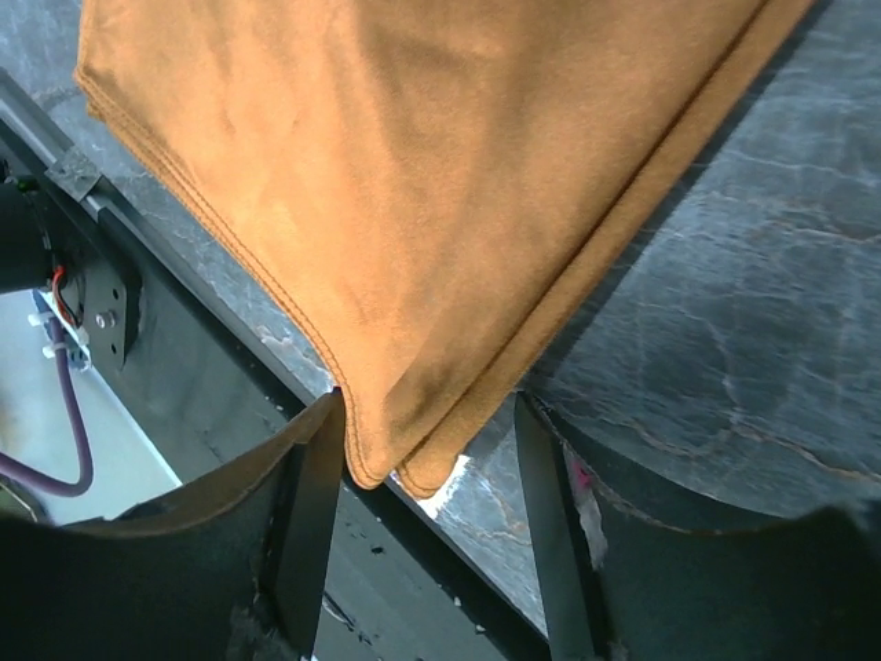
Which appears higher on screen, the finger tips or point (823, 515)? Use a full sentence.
The finger tips are higher in the camera image.
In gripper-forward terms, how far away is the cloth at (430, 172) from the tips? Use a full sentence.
Projected onto the approach axis, the distance from the fingertips to the cloth at (430, 172) comes to 4.9 cm.
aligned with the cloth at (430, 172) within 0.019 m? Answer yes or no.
no
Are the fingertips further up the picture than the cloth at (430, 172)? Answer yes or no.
No.
